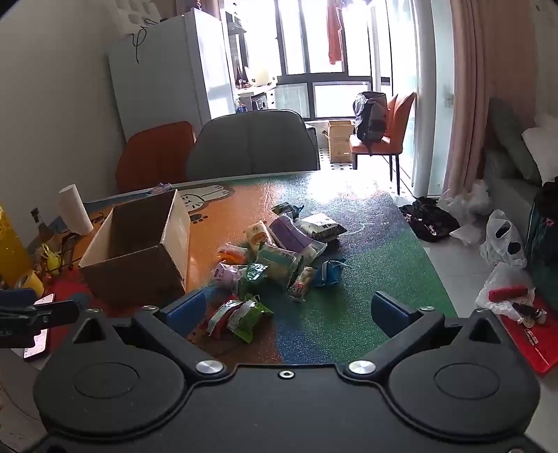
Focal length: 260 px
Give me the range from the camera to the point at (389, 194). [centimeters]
It's about 57.5 cm away.

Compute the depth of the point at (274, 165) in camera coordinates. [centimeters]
Maybe 89.7 cm.

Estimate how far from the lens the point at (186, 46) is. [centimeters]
Around 88.6 cm.

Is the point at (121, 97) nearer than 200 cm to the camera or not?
Yes

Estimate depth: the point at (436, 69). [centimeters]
Maybe 136.4 cm.

